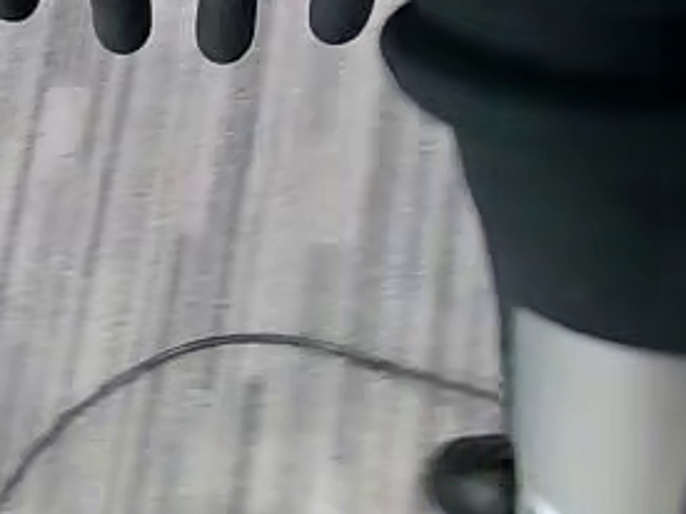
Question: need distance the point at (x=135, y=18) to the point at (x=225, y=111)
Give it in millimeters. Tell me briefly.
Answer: The point at (x=135, y=18) and the point at (x=225, y=111) sit about 346 mm from each other.

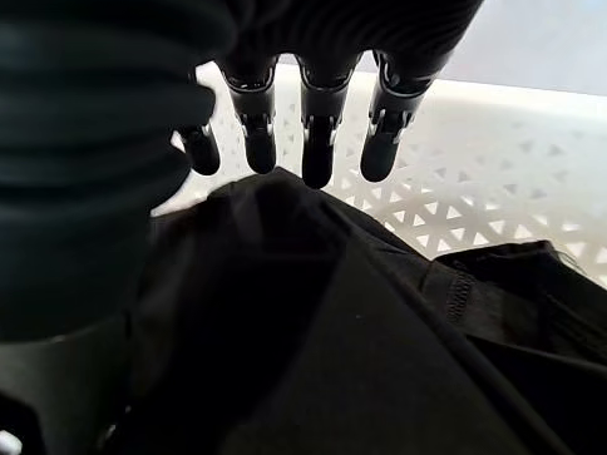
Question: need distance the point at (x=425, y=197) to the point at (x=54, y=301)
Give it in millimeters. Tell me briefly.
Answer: The point at (x=425, y=197) and the point at (x=54, y=301) sit about 191 mm from each other.

